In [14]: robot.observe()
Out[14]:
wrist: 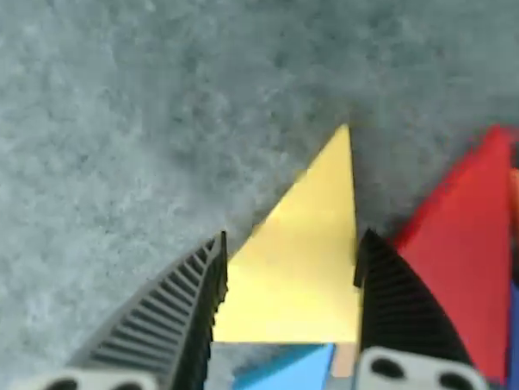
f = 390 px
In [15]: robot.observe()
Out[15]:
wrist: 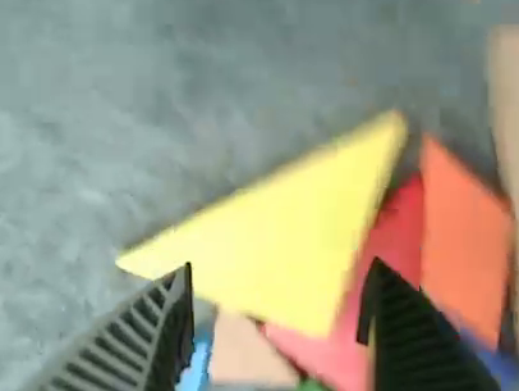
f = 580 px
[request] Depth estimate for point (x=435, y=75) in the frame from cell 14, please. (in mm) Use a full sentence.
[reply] Point (x=435, y=75) in the frame from cell 14 has a depth from the camera of 116 millimeters.
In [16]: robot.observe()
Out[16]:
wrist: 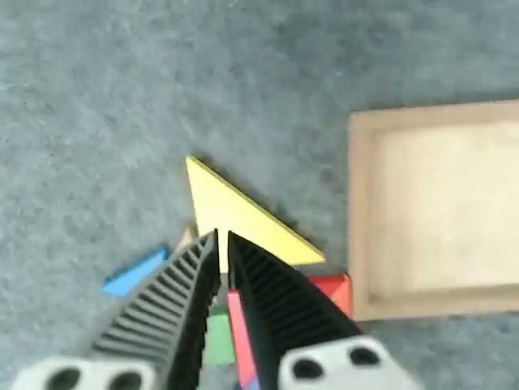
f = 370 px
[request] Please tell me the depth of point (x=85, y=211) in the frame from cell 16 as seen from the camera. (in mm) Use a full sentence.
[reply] Point (x=85, y=211) in the frame from cell 16 lies at roughly 212 millimeters from the camera.
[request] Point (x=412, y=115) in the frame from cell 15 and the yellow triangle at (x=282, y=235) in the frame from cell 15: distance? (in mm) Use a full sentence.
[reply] The actual distance between point (x=412, y=115) in the frame from cell 15 and the yellow triangle at (x=282, y=235) in the frame from cell 15 is close to 52 millimeters.
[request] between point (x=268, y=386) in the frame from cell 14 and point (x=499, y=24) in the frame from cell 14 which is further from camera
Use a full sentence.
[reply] Ranking point (x=268, y=386) in the frame from cell 14 and point (x=499, y=24) in the frame from cell 14 by depth, the farther comes out as point (x=268, y=386) in the frame from cell 14.
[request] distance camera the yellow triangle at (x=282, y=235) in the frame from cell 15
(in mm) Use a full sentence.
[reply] The distance between the camera and the yellow triangle at (x=282, y=235) in the frame from cell 15 comes out to 173 millimeters.
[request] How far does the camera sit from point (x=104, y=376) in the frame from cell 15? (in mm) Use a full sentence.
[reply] The camera is separated from point (x=104, y=376) in the frame from cell 15 by 91 millimeters.
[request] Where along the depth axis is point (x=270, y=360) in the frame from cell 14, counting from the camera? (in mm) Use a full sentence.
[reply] Point (x=270, y=360) in the frame from cell 14 is at a depth of 153 millimeters.
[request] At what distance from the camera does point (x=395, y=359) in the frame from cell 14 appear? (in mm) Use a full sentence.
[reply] The camera sees point (x=395, y=359) in the frame from cell 14 at a depth of 75 millimeters.
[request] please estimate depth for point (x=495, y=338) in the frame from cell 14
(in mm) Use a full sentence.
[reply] The camera is separated from point (x=495, y=338) in the frame from cell 14 by 137 millimeters.
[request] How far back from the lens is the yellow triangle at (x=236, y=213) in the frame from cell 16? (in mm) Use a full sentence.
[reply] Measured from the camera, the yellow triangle at (x=236, y=213) in the frame from cell 16 is 207 millimeters away.
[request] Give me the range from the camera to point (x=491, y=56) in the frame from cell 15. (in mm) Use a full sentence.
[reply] The z-distance from the camera to point (x=491, y=56) in the frame from cell 15 is 166 millimeters.
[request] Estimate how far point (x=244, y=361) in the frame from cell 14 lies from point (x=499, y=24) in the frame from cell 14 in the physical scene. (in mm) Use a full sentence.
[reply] A string stretched from point (x=499, y=24) in the frame from cell 14 to point (x=244, y=361) in the frame from cell 14 would measure 144 millimeters.
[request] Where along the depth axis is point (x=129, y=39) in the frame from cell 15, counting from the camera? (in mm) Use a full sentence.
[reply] Point (x=129, y=39) in the frame from cell 15 has a depth from the camera of 166 millimeters.
